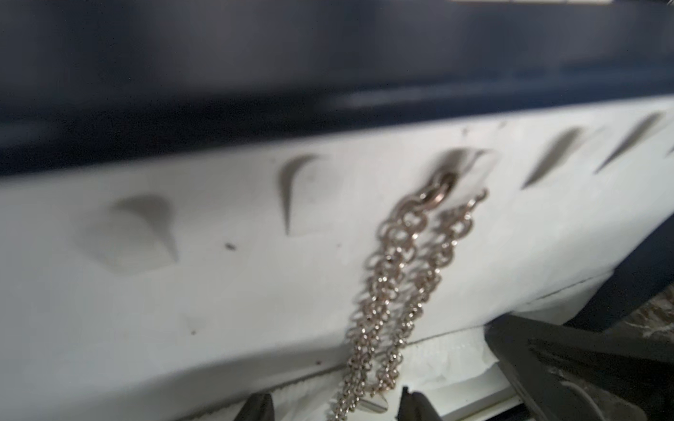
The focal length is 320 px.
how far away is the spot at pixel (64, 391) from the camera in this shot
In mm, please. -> 71 millimeters
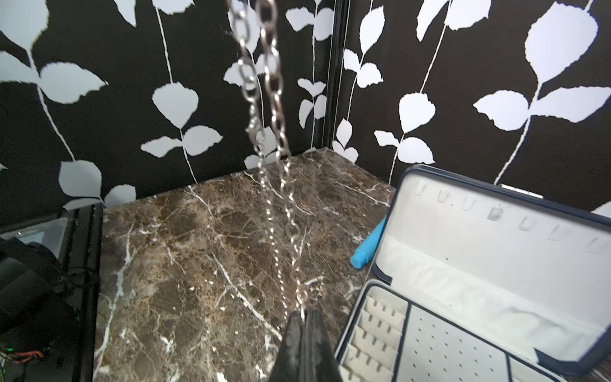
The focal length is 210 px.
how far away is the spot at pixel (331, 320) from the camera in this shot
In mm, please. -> 336 millimeters
